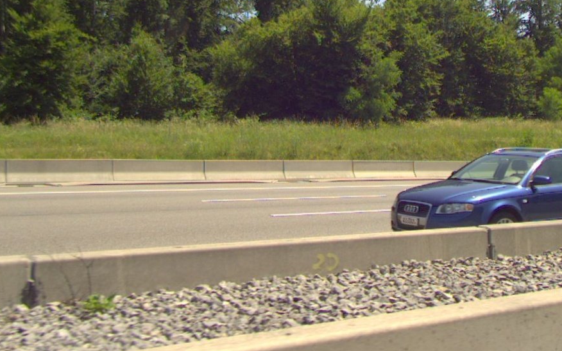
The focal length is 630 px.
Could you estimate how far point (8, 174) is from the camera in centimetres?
2134

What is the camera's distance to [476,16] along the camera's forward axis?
60.6 metres

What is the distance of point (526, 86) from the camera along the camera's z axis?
2278 inches

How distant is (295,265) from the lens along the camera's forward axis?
429 centimetres

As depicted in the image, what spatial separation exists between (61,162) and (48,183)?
1779mm

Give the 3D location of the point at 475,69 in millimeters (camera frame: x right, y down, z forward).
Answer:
(19922, -10426, 63472)

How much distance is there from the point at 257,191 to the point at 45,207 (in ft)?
21.3

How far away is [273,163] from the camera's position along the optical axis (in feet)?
86.2

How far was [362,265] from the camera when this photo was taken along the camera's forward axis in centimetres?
449

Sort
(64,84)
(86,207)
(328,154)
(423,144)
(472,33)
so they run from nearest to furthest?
1. (86,207)
2. (328,154)
3. (423,144)
4. (64,84)
5. (472,33)

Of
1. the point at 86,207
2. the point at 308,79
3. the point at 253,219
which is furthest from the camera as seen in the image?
the point at 308,79

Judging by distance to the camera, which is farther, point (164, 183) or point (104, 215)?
point (164, 183)

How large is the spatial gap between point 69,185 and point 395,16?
124ft

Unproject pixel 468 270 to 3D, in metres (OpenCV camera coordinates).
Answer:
(1.31, 0.63, 4.38)

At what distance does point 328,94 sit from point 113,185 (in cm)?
3354

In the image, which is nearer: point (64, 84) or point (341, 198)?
point (341, 198)

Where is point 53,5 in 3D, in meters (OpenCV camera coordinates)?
(-15.29, -11.03, 42.66)

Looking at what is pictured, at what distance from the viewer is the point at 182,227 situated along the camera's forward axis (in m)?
10.7

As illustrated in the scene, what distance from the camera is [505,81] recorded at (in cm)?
6004

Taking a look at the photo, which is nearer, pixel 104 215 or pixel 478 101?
pixel 104 215

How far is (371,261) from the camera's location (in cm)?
460

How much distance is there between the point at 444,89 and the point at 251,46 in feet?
68.5

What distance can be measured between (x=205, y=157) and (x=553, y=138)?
2830 centimetres
